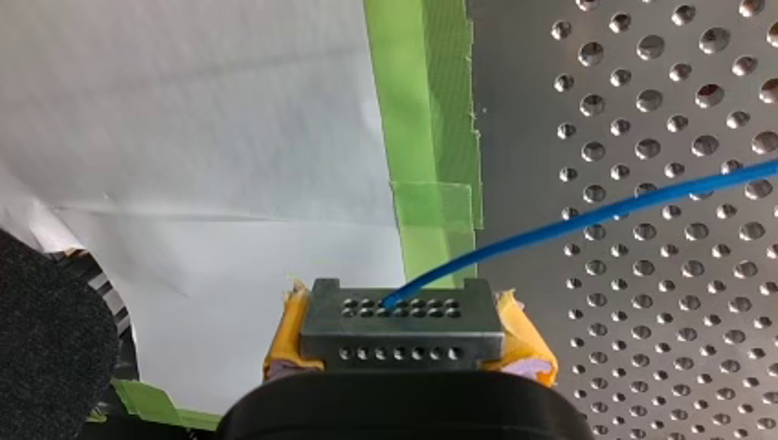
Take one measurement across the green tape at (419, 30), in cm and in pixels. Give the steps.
Actual span ≈ 4.1 cm
Edge pixels: (383, 140), (472, 127)
Span in pixels = √((472 - 383)² + (140 - 127)²) = 90 px
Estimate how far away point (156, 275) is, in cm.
40.2
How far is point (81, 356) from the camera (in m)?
0.418
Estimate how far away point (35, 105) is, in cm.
33.7
